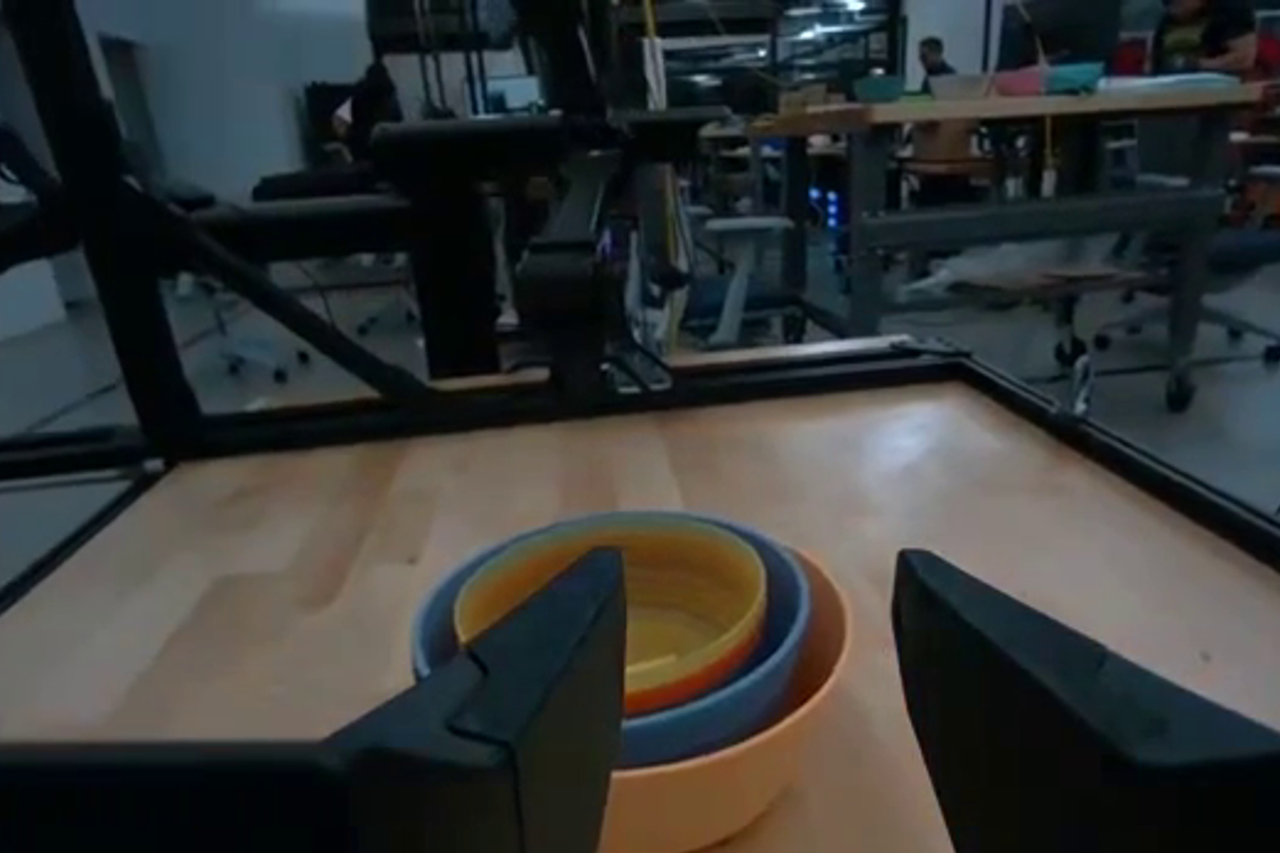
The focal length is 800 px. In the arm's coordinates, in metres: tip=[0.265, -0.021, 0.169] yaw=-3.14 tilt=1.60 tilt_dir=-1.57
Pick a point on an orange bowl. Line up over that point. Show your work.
Orange bowl: pixel (750, 750)
Spot straight below the gripper: below the picture
Gap right in the picture ≈ 0.006 m
Gap up in the picture ≈ 0.104 m
Picture right, in the arm's axes = (cos(yaw), sin(yaw)) = (cos(-3.14), sin(-3.14)) = (-1.000, -0.002)
Picture up, in the arm's axes = (-sin(yaw), cos(yaw)) = (0.002, -1.000)
Move = gap right * picture right + gap up * picture up = 0.006 * (-1.000, -0.002) + 0.104 * (0.002, -1.000) = (-0.006, -0.104) m
Goal = tip + move = (0.265, -0.021) + (-0.006, -0.104) = (0.259, -0.125) m
Length of the move = sqrt((-0.006)^2 + (-0.104)^2) = 0.104 m
Lined up already (within 0.02 m)? 0.104 >= 0.02, so no
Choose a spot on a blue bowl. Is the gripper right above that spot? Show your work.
Blue bowl: pixel (728, 696)
Spot straight below the gripper: below the picture
Gap right in the picture ≈ 0.000 m
Gap up in the picture ≈ 0.111 m
Picture right, in the arm's axes = (cos(yaw), sin(yaw)) = (cos(-3.14), sin(-3.14)) = (-1.000, -0.002)
Picture up, in the arm's axes = (-sin(yaw), cos(yaw)) = (0.002, -1.000)
Move = gap right * picture right + gap up * picture up = 0.000 * (-1.000, -0.002) + 0.111 * (0.002, -1.000) = (0.000, -0.111) m
Goal = tip + move = (0.265, -0.021) + (0.000, -0.111) = (0.265, -0.132) m
Length of the move = sqrt(0.000^2 + (-0.111)^2) = 0.111 m
Lined up (within 0.02 m)? 0.111 >= 0.02, so no
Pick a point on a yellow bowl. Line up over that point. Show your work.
Yellow bowl: pixel (667, 618)
Spot straight below the gripper: below the picture
Gap right in the picture ≈ -0.022 m
Gap up in the picture ≈ 0.204 m
Picture right, in the arm's axes = (cos(yaw), sin(yaw)) = (cos(-3.14), sin(-3.14)) = (-1.000, -0.002)
Picture up, in the arm's axes = (-sin(yaw), cos(yaw)) = (0.002, -1.000)
Move = gap right * picture right + gap up * picture up = -0.022 * (-1.000, -0.002) + 0.204 * (0.002, -1.000) = (0.022, -0.204) m
Goal = tip + move = (0.265, -0.021) + (0.022, -0.204) = (0.287, -0.225) m
Length of the move = sqrt(0.022^2 + (-0.204)^2) = 0.205 m
Lined up already (within 0.02 m)? 0.205 >= 0.02, so no
